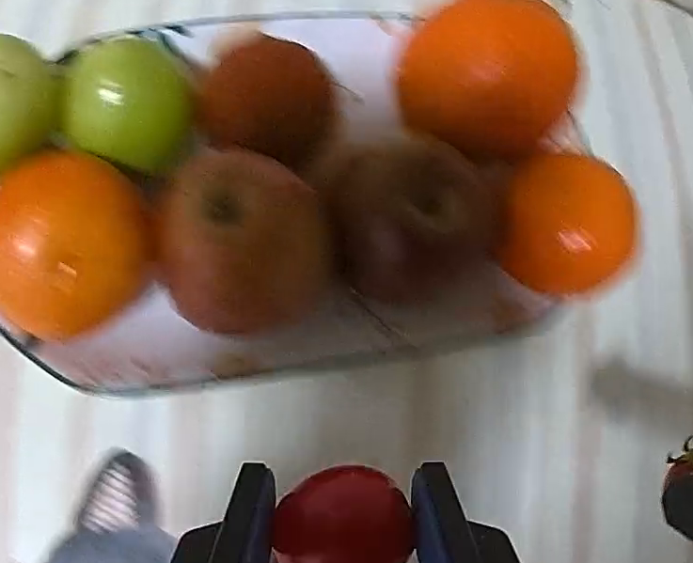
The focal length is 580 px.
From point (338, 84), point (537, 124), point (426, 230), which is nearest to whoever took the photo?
point (426, 230)

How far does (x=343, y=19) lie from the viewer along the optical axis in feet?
0.837

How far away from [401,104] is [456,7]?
4.8 cm

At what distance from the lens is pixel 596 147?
11.93 inches

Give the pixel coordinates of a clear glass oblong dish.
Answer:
[297, 362]

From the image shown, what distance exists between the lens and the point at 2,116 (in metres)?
0.164

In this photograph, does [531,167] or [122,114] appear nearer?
[122,114]

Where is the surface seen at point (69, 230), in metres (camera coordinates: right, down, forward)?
(-0.088, -0.017, 0.169)

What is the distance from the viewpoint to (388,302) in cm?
22.7

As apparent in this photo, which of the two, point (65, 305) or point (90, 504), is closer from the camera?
point (65, 305)

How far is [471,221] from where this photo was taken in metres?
0.205

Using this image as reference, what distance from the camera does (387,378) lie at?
0.796 feet

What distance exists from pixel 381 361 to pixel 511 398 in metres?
0.065

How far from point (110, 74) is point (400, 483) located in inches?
7.79

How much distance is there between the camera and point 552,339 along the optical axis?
0.265 m

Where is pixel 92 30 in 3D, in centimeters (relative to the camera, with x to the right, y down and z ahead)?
(-12.9, -13.2, 25.7)

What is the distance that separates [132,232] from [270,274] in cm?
4.9

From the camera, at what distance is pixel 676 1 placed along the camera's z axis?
36.4 cm
